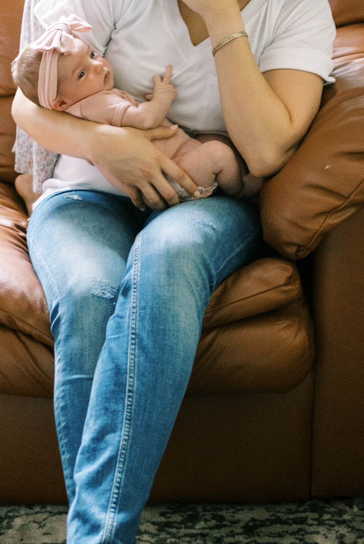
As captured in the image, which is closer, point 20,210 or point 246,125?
point 246,125

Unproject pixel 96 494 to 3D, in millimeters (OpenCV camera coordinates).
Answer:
(-109, 281, 1348)

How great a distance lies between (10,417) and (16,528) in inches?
7.2

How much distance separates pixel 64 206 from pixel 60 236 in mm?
93

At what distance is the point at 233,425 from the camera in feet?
5.61

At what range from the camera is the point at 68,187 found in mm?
1744

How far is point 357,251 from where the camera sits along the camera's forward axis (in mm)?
1611

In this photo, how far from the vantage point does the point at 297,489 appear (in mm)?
1777

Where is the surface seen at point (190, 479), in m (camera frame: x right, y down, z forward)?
(0.01, 0.34, 1.75)

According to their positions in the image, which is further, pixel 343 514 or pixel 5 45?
pixel 5 45

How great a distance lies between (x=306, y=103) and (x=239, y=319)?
370mm

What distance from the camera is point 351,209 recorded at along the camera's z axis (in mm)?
1565

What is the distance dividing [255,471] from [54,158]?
639mm

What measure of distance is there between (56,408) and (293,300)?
42cm

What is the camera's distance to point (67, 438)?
4.72 ft

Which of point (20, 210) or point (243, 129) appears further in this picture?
point (20, 210)

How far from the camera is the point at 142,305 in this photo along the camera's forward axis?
1419 millimetres

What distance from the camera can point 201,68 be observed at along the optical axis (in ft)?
5.52

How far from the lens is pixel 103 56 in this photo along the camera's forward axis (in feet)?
5.61

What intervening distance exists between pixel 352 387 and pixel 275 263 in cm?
24

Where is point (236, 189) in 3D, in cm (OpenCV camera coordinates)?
(9, -14, 172)
